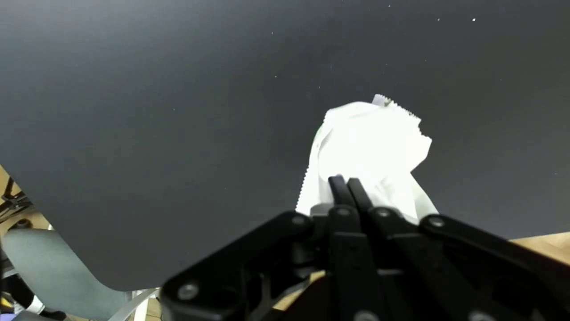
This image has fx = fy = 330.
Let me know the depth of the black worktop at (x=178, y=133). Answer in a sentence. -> In this image, the depth of the black worktop at (x=178, y=133) is roughly 19.5 inches.
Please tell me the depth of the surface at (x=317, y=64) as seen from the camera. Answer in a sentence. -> As far as I can tell, the surface at (x=317, y=64) is 16.2 inches from the camera.
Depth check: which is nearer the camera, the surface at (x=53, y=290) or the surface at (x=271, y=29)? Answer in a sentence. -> Comparing the surface at (x=53, y=290) with the surface at (x=271, y=29), the nearer to the camera is the surface at (x=271, y=29).
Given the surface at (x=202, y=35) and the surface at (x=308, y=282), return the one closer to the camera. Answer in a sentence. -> Between the surface at (x=202, y=35) and the surface at (x=308, y=282), the one that comes first in depth is the surface at (x=308, y=282).
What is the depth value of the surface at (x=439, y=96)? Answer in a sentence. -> In this image, the depth of the surface at (x=439, y=96) is roughly 16.1 inches.
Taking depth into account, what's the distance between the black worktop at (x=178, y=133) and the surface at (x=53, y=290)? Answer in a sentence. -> The vector from the black worktop at (x=178, y=133) to the surface at (x=53, y=290) has a length of 51.1 inches.
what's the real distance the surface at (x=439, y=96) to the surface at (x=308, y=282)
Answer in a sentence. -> The actual distance between the surface at (x=439, y=96) and the surface at (x=308, y=282) is close to 14.2 inches.
